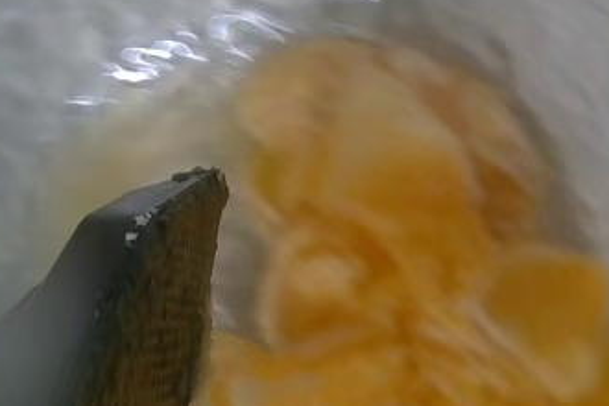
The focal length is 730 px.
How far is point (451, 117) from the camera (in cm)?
14.7
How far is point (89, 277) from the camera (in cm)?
6.6
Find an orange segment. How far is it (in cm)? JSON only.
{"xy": [545, 310], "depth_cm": 12.8}
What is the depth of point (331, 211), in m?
0.133
